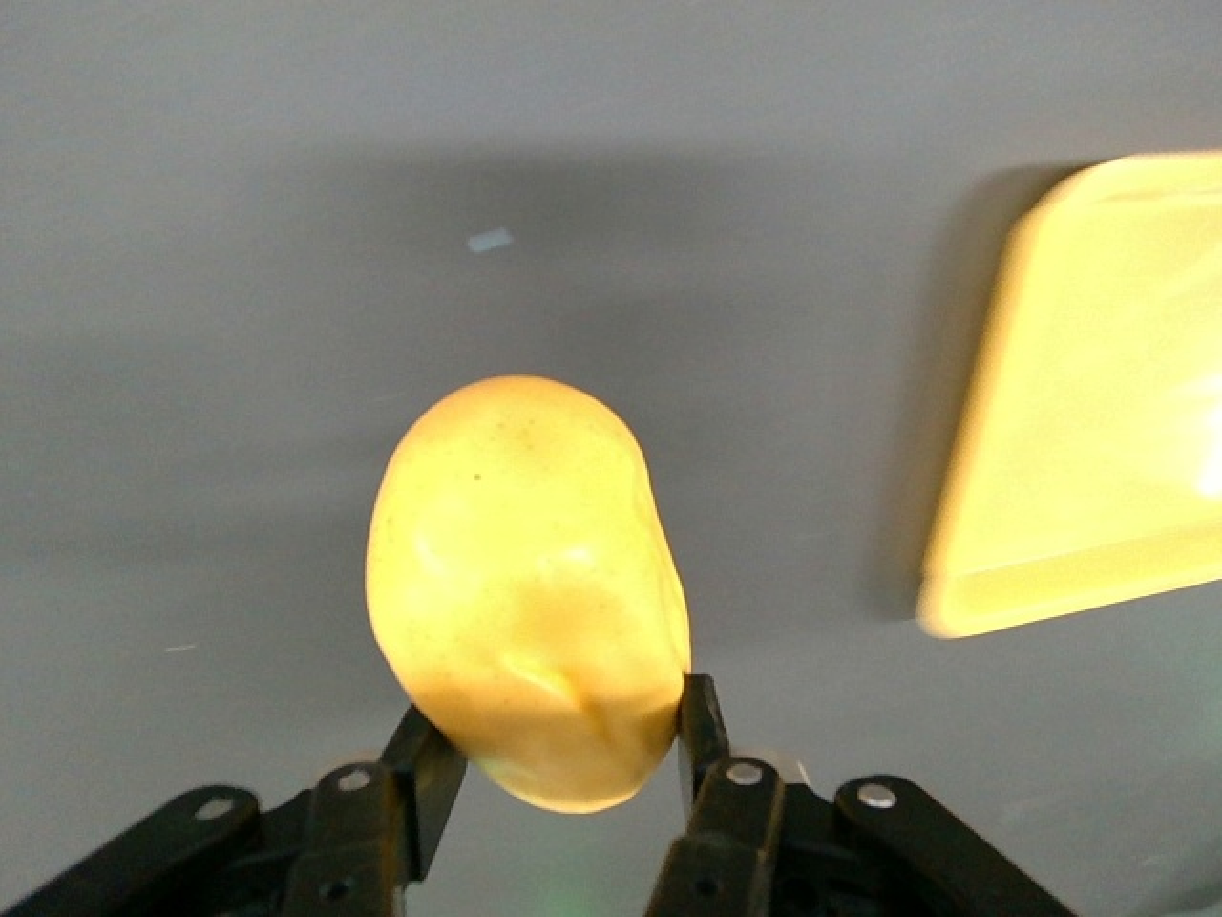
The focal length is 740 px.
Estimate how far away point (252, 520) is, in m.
0.304
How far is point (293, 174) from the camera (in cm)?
24.5
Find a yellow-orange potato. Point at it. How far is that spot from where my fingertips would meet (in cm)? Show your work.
Where the fingertips would meet: pixel (570, 746), depth ~ 16.4 cm
Yellow-orange potato: pixel (524, 591), depth ~ 12.5 cm
Forward = object depth - fingertip depth = 12.5 - 16.4 = -3.9 cm
Right of the fingertips ~ -0.5 cm
Down from the fingertips ~ -4.1 cm
Straight-line distance = sqrt(forward**2 + right**2 + down**2) = sqrt((-3.9)**2 + (-0.5)**2 + (-4.1)**2) = 5.7 cm
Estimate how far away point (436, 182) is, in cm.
25.9
